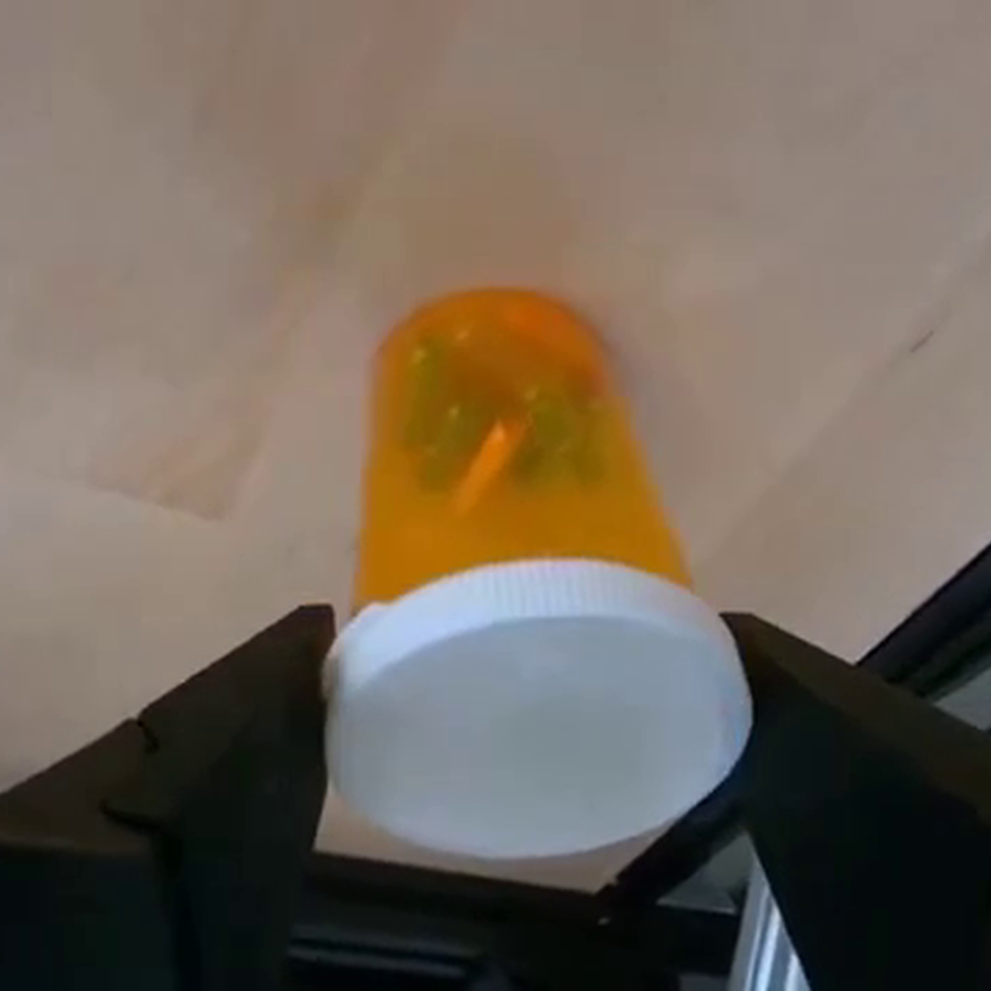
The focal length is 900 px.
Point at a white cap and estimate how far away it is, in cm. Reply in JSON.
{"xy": [538, 689], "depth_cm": 8.7}
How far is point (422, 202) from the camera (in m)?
0.121
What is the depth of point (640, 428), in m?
0.150
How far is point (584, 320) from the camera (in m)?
0.135
